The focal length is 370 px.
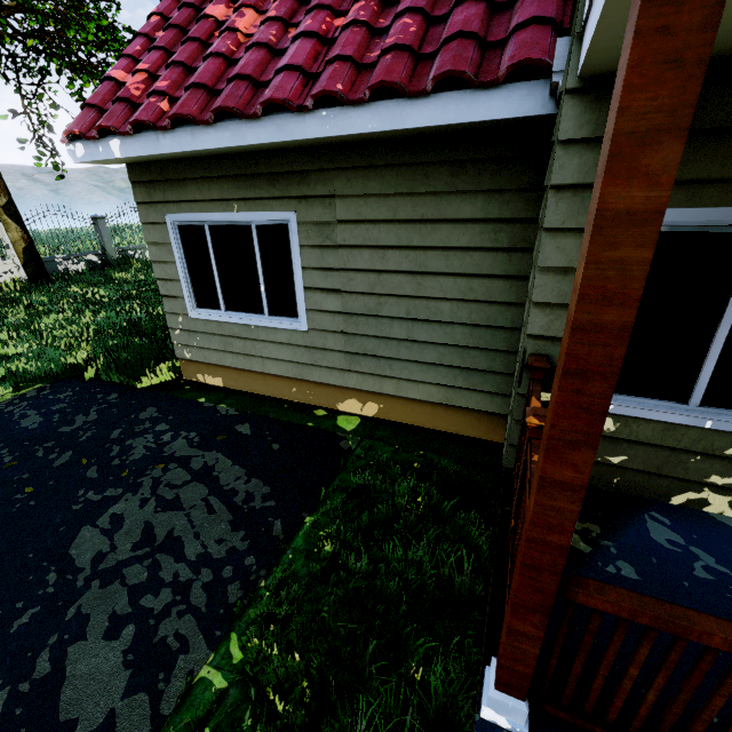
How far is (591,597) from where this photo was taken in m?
1.28

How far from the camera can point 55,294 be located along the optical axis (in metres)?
10.7

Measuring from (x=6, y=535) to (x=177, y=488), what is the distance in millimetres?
1377

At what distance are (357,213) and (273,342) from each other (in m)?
2.06

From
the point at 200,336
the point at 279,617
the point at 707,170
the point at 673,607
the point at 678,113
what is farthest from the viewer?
the point at 200,336

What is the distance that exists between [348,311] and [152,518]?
2.83m

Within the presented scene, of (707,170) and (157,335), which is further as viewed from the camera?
(157,335)

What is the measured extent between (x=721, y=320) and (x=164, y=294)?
6088 mm

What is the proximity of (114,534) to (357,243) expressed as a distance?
3.55 metres

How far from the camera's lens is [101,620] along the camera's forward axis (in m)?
2.53

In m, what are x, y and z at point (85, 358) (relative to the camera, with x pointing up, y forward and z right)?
(0.13, 6.49, -4.98)

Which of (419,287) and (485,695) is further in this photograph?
(419,287)

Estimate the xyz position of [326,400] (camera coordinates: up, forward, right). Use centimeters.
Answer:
(-48, 501, -54)

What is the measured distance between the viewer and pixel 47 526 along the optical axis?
328 centimetres

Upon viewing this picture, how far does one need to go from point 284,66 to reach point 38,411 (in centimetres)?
540

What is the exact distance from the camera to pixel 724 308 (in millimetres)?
2283

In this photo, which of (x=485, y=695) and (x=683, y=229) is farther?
(x=683, y=229)

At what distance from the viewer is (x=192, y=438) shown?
4398mm

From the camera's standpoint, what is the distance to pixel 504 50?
2.61m

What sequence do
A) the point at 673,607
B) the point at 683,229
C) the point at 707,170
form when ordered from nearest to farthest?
1. the point at 673,607
2. the point at 707,170
3. the point at 683,229

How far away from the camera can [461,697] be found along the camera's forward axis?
1931 millimetres

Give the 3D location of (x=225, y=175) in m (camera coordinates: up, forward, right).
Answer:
(2.20, 4.23, -1.62)

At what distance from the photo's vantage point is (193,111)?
11.6 ft
